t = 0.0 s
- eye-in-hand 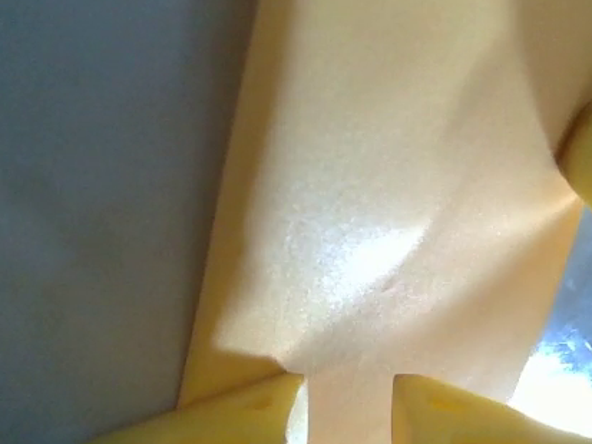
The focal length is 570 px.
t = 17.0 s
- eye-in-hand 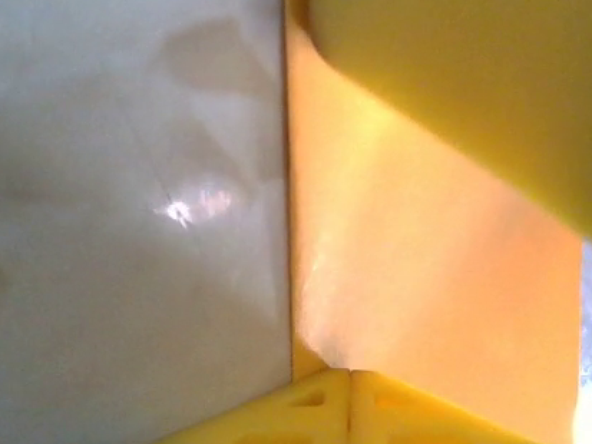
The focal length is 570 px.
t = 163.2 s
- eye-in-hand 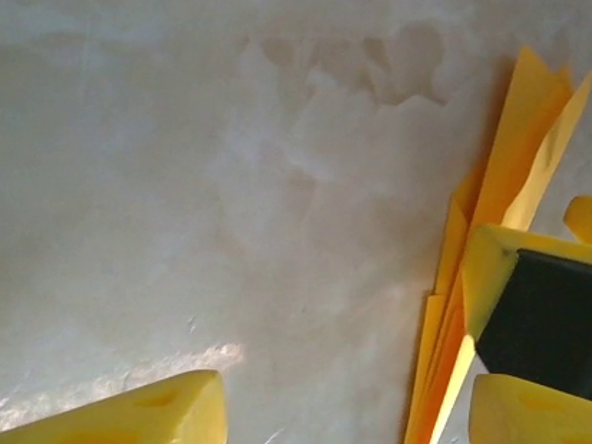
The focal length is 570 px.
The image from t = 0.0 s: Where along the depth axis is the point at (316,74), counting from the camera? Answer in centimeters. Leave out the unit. 6.2
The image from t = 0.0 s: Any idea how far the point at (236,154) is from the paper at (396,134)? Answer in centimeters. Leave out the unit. 2.3
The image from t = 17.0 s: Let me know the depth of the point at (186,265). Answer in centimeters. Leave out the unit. 6.4
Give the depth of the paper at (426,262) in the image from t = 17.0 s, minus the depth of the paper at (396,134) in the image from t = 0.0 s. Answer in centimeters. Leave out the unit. 2.7
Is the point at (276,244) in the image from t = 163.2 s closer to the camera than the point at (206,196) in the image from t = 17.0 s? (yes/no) no
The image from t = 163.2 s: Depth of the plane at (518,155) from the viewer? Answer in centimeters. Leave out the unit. 22.4
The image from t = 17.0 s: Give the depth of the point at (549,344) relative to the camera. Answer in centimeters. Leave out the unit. 17.3
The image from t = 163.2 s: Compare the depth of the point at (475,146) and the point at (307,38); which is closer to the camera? point at (307,38)
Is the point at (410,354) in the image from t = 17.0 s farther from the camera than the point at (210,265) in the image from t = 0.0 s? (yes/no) yes
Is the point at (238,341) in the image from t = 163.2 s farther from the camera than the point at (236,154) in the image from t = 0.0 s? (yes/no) yes
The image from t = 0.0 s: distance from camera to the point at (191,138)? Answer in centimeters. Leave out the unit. 5.9
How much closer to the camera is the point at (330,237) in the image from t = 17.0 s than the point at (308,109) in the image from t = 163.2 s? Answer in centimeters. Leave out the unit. 7.7
